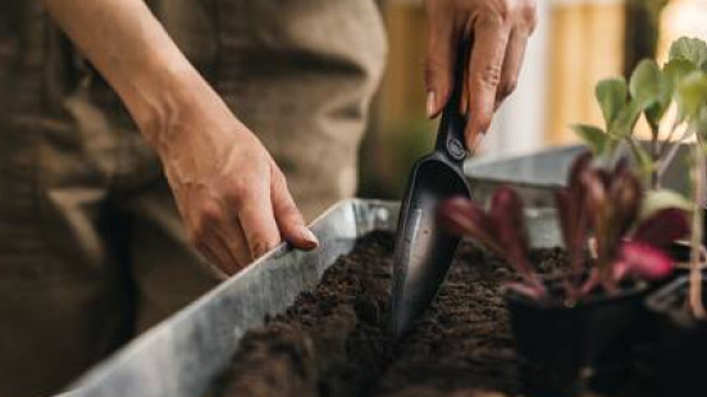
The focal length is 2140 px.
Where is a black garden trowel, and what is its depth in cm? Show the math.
Location: (422, 208)
Endpoints: (401, 336), (470, 40)
Size in pixels = √((470 - 401)² + (336 - 40)²) = 304 px
Real size ≈ 20.7 cm
Distance = focal length × real size / size in pixels = 2140 × 20.7 / 304 = 145.7 cm
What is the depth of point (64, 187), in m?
1.851
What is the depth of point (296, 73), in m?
1.910
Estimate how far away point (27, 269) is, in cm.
187.1
